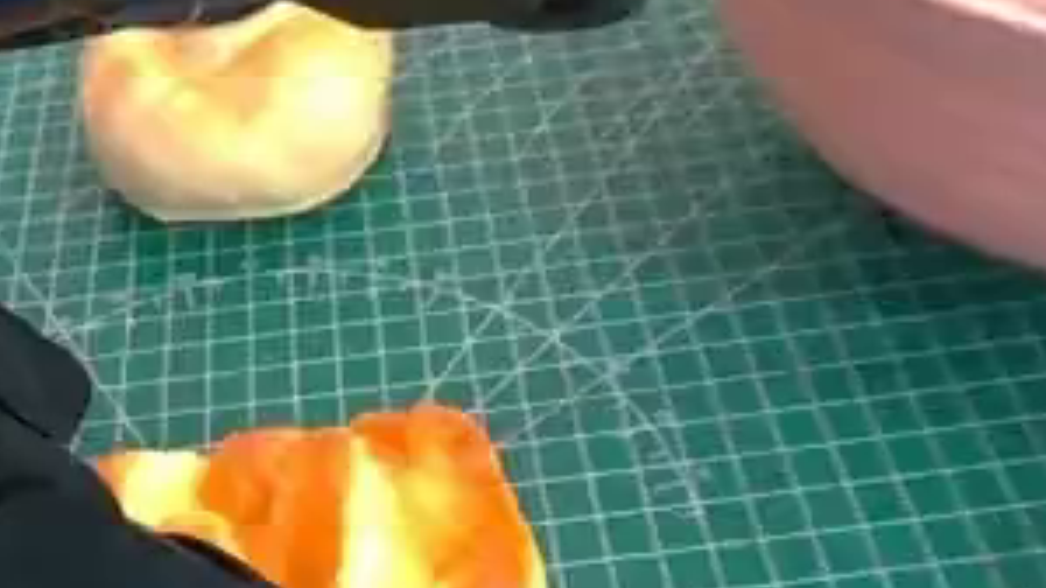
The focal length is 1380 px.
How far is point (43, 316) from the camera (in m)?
0.320
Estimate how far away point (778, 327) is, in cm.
29.1
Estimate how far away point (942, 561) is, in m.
0.247
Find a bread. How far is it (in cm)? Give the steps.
Location: (253, 117)
Edges: (82, 112), (386, 112)
Apparent size = 386 - 82 = 304 px
Real size ≈ 7.3 cm
Depth = focal length · real size / apparent size = 1380 · 7.3 / 304 = 33.1 cm
